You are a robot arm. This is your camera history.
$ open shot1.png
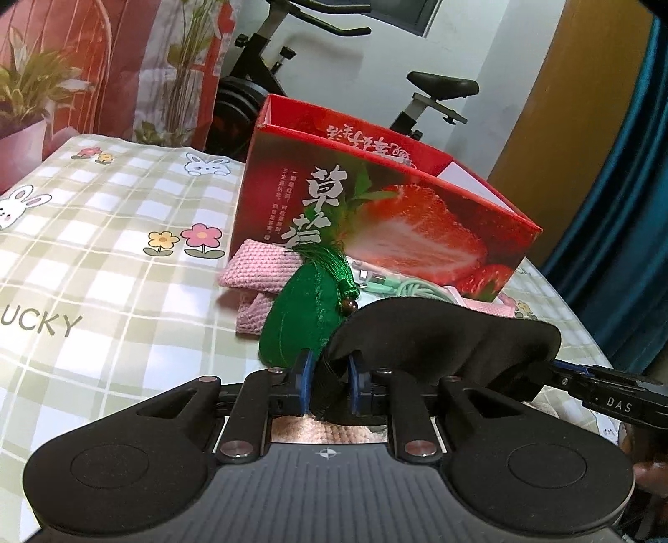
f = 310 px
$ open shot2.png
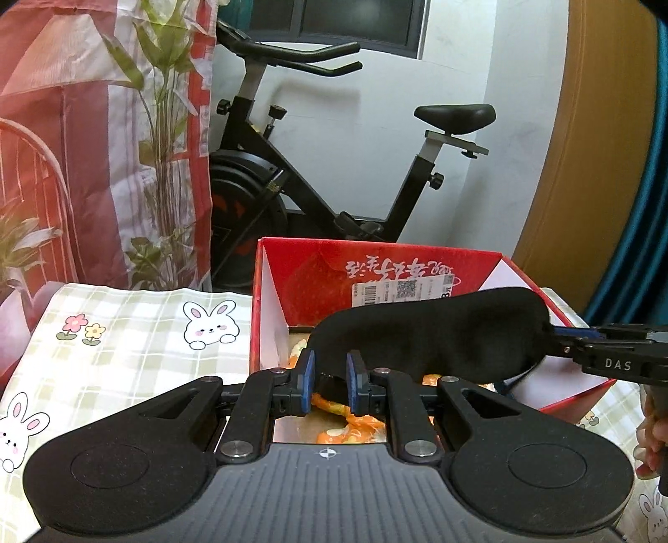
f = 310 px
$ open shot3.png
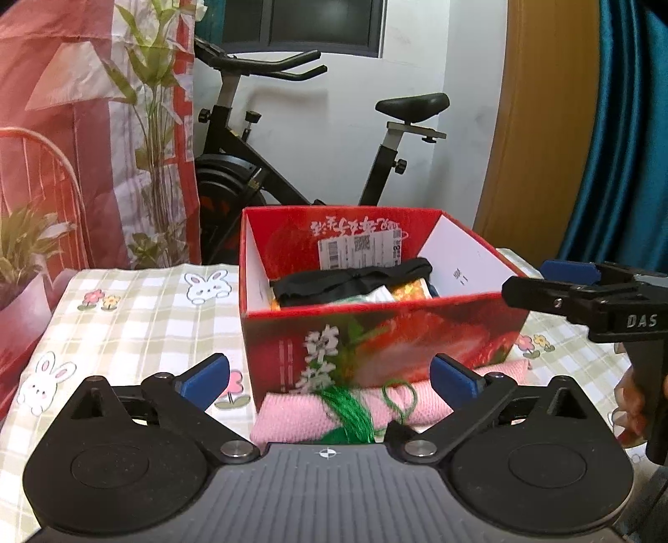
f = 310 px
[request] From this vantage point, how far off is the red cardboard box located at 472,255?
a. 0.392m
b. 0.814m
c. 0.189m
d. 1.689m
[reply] a
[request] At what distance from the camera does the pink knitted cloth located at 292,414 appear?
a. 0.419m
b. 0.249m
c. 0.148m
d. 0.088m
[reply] b
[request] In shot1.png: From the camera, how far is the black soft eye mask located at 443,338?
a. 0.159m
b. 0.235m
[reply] a
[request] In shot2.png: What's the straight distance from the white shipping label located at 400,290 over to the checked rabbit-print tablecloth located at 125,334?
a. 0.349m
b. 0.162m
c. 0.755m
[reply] a
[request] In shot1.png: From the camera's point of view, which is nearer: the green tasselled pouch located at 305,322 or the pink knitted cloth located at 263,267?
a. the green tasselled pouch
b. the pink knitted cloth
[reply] a
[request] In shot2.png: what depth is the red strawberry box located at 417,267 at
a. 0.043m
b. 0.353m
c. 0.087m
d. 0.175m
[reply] b
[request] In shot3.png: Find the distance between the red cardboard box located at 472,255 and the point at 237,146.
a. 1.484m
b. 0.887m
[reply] b
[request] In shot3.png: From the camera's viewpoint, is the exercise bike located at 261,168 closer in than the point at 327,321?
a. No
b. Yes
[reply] a
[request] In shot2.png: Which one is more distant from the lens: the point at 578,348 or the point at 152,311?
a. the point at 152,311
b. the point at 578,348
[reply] a
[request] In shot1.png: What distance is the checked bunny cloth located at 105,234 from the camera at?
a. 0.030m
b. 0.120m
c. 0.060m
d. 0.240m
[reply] d
